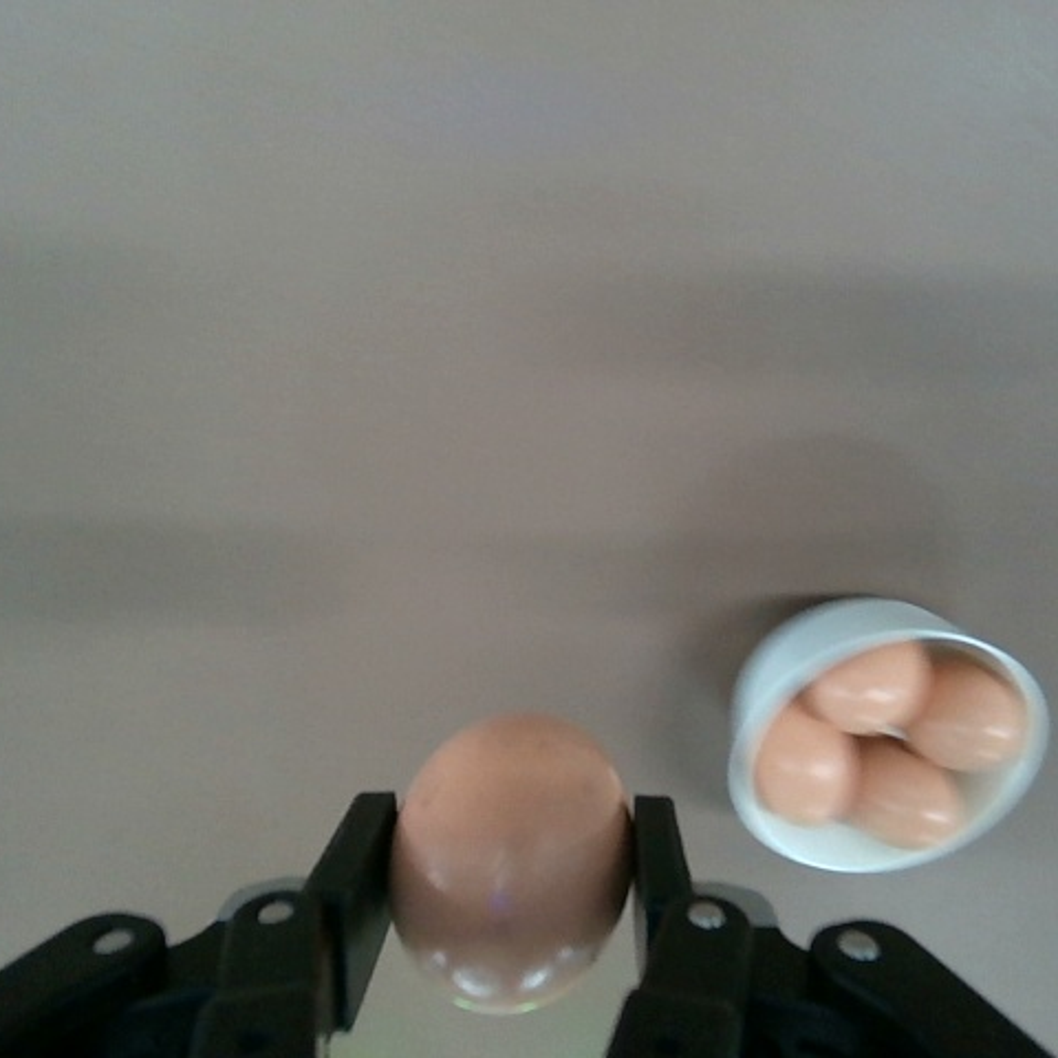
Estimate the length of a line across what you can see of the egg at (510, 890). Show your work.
Physical span ≈ 4.9 cm
Edge pixels: (510, 715), (510, 1010)
Span in pixels = 1010 − 715 = 295 px
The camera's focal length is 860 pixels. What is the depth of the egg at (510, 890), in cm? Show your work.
Distance = focal length × physical span ÷ span in pixels = 860 × 4.9 ÷ 295 = 14.3 cm
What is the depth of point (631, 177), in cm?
27.0
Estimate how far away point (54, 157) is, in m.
0.26
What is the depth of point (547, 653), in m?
0.35
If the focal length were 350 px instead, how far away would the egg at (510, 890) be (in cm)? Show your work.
Distance = focal length × physical span ÷ span in pixels = 350 × 4.9 ÷ 295 = 5.8 cm
